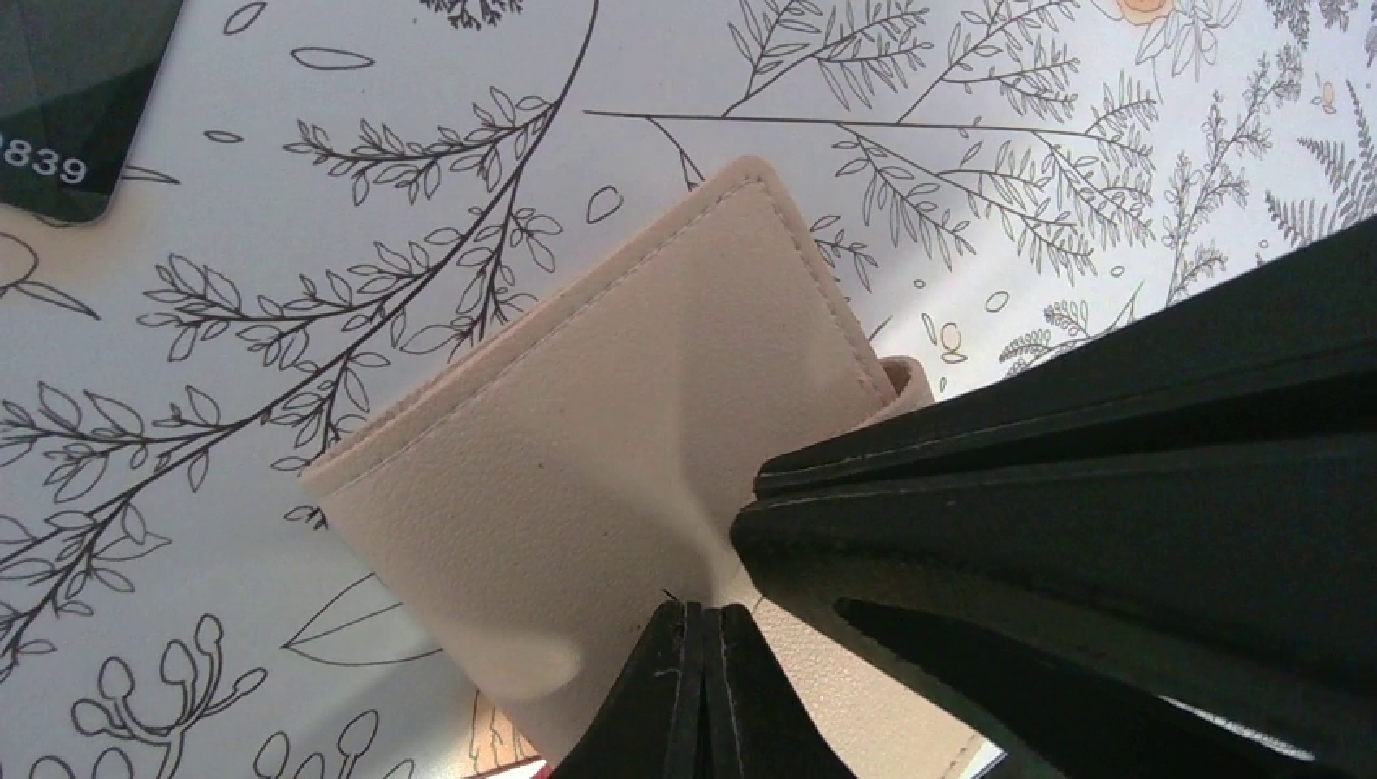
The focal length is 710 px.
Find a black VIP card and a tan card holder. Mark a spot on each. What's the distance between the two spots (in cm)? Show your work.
Black VIP card: pixel (83, 47), depth ≈ 7.5 cm
Tan card holder: pixel (538, 494), depth ≈ 8.6 cm
Gap in the image plane ≈ 6.8 cm
Depth gap = 8.6 - 7.5 = 1.1 cm
Straight-line distance = sqrt(gap in the image plane^2 + depth gap^2) = sqrt(6.8^2 + 1.1^2) = 6.9 cm
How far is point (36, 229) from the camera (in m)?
0.074
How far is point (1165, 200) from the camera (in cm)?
18.4
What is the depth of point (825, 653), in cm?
10.7
